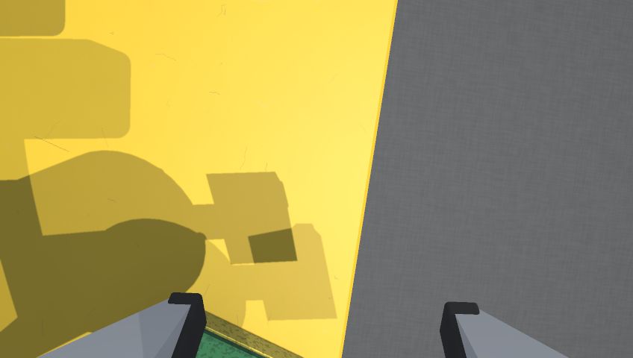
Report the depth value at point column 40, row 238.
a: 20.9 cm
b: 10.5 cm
a
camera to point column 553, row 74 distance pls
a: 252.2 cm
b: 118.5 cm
b
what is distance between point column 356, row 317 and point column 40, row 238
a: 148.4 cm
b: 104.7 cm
b
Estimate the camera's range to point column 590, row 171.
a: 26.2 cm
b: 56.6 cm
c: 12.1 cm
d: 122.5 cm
d
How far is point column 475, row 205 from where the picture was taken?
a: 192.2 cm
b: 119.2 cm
b
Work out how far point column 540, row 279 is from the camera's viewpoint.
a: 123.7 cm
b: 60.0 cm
a
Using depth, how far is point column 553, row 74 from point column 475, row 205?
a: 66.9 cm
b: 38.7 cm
b
